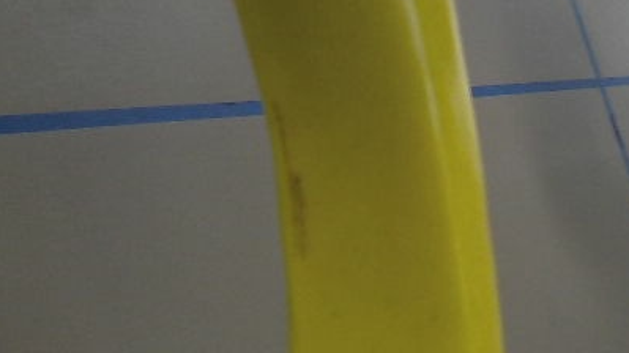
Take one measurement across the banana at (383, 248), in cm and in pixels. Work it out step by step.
Actual size ≈ 3.6 cm
Opposite edges: (286, 260), (488, 236)
Size in pixels = √((488 - 286)² + (260 - 236)²) = 203 px
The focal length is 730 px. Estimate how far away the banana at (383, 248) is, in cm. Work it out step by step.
Depth = focal length × actual size / size in pixels = 730 × 3.6 / 203 = 12.9 cm
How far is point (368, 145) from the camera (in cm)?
12.0
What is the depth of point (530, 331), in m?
0.617
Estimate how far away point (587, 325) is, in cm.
67.3
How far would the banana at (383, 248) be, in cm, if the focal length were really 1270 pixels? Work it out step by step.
Depth = focal length × actual size / size in pixels = 1270 × 3.6 / 203 = 22.5 cm
